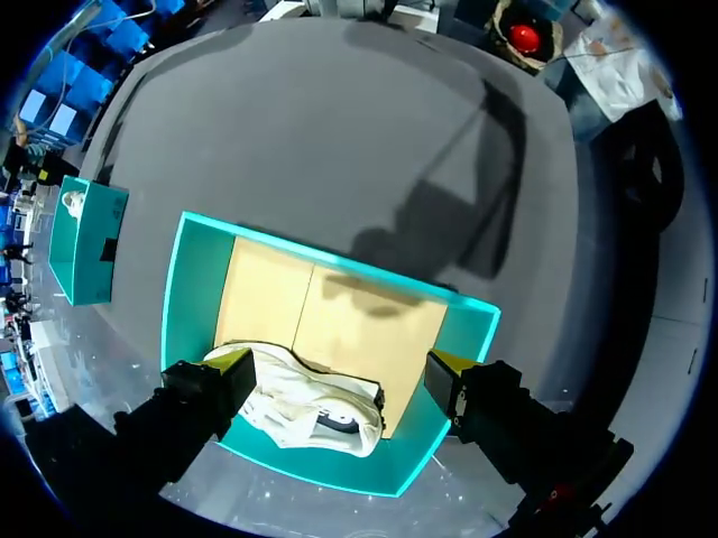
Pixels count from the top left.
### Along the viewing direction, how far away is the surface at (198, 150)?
37 centimeters

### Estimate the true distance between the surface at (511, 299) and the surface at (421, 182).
25 centimeters

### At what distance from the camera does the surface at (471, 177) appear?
35 centimeters

